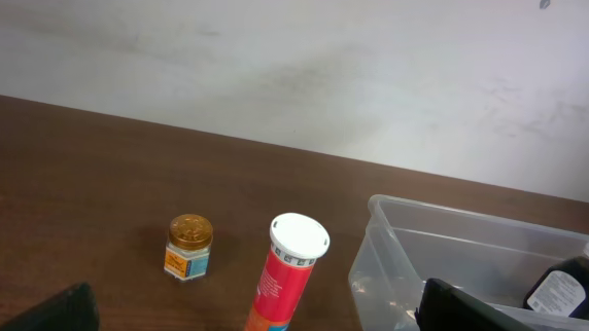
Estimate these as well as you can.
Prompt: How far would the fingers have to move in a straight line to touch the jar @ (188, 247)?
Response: 8.2 inches

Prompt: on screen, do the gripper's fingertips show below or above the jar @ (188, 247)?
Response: Below

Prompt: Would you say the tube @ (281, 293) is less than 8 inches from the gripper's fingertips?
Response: Yep

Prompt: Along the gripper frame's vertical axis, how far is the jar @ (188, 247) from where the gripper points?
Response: 4.3 inches down

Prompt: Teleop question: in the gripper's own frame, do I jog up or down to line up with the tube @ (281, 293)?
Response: Down

